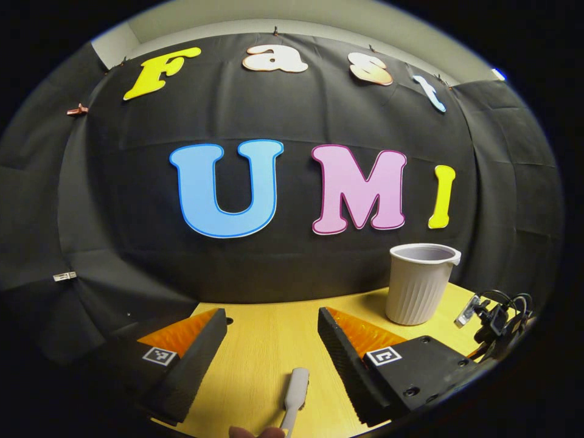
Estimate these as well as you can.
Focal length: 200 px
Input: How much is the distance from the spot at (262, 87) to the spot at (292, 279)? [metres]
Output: Somewhere around 0.684 metres.
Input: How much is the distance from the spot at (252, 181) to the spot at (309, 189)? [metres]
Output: Somewhere around 0.160 metres.
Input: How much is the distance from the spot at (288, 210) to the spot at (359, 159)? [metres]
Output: Somewhere around 0.281 metres.
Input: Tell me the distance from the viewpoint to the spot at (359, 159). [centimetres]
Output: Estimated at 54.3 centimetres.
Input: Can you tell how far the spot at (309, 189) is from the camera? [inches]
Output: 21.2 inches from the camera.
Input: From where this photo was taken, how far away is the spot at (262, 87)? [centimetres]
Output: It's about 44.3 centimetres away.
